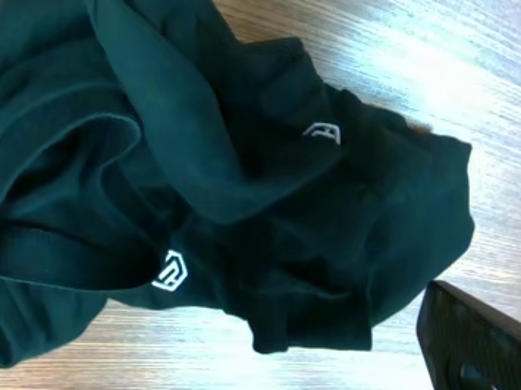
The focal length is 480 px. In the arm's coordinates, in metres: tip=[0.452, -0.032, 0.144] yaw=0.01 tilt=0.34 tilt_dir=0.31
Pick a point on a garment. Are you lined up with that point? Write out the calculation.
Garment: pixel (128, 159)
Spot straight below the gripper: (105, 131)
Gap right in the image ~ 0.010 m
Gap up in the image ~ -0.016 m
Image right, in the arm's axes = (cos(yaw), sin(yaw)) = (cos(0.01), sin(0.01)) = (1.000, 0.010)
Image up, in the arm's axes = (-sin(yaw), cos(yaw)) = (-0.010, 1.000)
Move = gap right * image right + gap up * image up = 0.010 * (1.000, 0.010) + (-0.016) * (-0.010, 1.000) = (0.010, -0.016) m
Goal = tip + move = (0.452, -0.032) + (0.010, -0.016) = (0.462, -0.048) m
Length of the move = sqrt(0.010**2 + (-0.016)**2) = 0.019 m
Lined up (within 0.02 m)? 0.019 < 0.02, so yes
